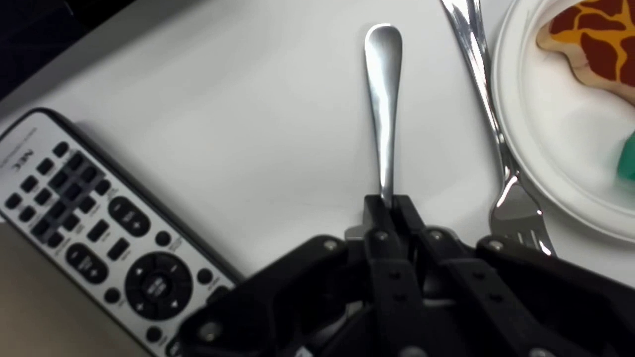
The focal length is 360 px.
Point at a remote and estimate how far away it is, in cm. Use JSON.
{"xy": [114, 223], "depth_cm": 16.4}
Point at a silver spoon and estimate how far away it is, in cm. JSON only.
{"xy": [385, 85], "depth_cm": 18.4}
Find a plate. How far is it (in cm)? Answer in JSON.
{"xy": [506, 94], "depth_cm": 17.3}
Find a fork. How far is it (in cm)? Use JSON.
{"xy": [478, 74], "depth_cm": 18.5}
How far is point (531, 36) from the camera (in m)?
0.181
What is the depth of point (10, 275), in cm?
14.6
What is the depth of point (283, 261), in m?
0.112
